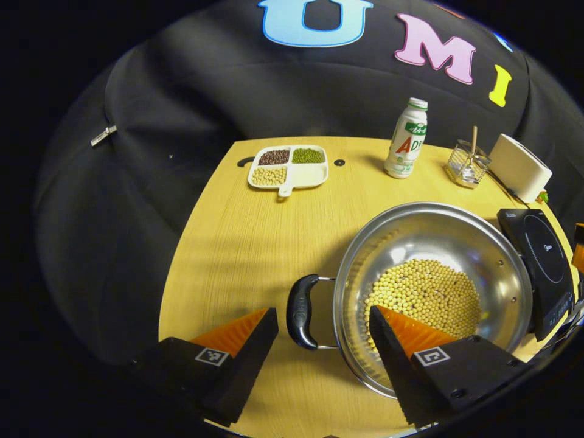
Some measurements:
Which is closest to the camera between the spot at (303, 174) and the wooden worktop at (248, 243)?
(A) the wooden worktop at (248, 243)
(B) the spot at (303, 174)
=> (A) the wooden worktop at (248, 243)
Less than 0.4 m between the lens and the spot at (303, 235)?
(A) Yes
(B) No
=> (A) Yes
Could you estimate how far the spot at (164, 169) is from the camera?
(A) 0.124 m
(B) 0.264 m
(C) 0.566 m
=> (C) 0.566 m
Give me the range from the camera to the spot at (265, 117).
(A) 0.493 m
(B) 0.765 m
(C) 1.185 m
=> (A) 0.493 m
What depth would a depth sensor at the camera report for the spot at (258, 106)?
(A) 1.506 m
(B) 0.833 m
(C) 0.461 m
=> (C) 0.461 m
